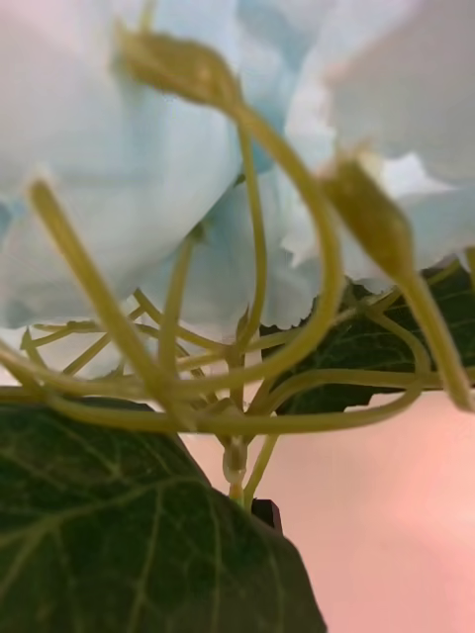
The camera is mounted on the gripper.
<question>What's the z-distance of the surface at 386,570 from the camera? Use mm. Tell me briefly.</question>
<answer>In camera coordinates, the surface at 386,570 has a depth of 130 mm.</answer>
<question>Does the gap between the lens and the surface at 418,581 exceed 200 mm?</question>
<answer>no</answer>
<question>Is the surface at 446,518 nearer than 200 mm to the camera or not?</question>
<answer>yes</answer>
<question>How much distance separates the camera from the surface at 430,578? Use mm. Tell me briefly.</question>
<answer>The distance from the camera to the surface at 430,578 is 130 mm.</answer>
<question>So how far away from us is the surface at 411,587 in this picture? Use mm. Tell me briefly.</question>
<answer>Seen from the camera, the surface at 411,587 lies at a depth of 131 mm.</answer>
<question>Depth to the surface at 441,529, please. Use mm. Tell me briefly.</question>
<answer>In camera coordinates, the surface at 441,529 has a depth of 126 mm.</answer>
<question>What's the z-distance of the surface at 402,612 from the camera? Use mm. Tell me briefly.</question>
<answer>The distance from the camera to the surface at 402,612 is 133 mm.</answer>
